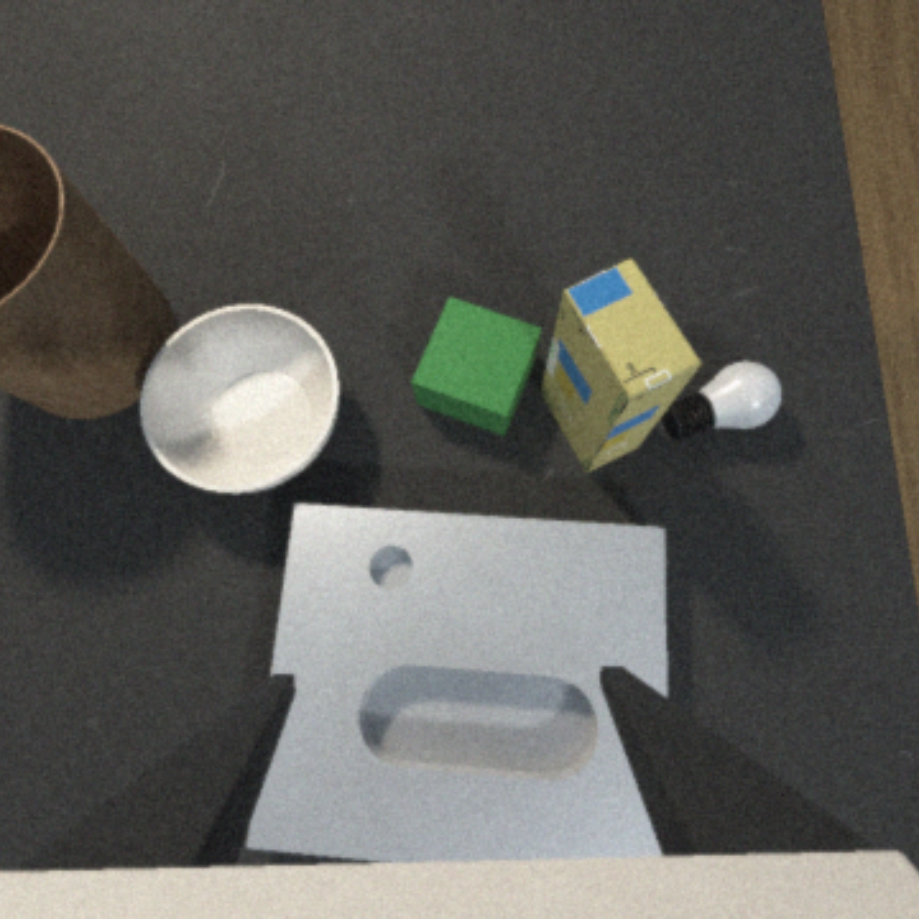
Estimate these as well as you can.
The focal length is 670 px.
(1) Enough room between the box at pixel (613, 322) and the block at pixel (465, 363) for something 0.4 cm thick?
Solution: Yes
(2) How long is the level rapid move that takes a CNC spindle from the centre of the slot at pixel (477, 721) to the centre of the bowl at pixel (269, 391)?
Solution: 16.5 cm
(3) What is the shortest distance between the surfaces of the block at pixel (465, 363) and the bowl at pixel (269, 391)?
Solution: 3.1 cm
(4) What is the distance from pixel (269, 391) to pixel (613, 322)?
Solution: 16.9 cm
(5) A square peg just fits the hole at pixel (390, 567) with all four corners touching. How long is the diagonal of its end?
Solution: 1.8 cm
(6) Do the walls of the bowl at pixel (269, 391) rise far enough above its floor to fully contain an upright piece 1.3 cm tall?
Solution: Yes
